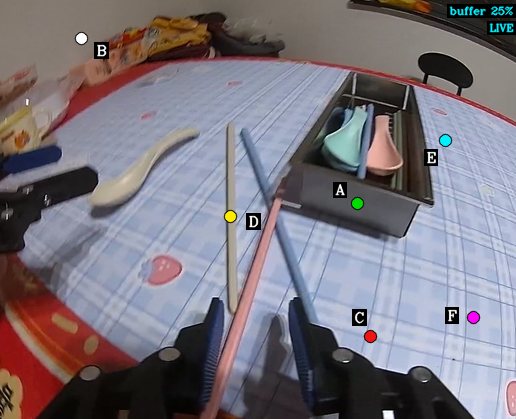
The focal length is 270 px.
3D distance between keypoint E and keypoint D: 12 inches
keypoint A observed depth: 7 inches
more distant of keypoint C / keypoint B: Keypoint B
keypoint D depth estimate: 8 inches
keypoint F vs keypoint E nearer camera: Keypoint F
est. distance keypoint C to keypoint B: 42 inches
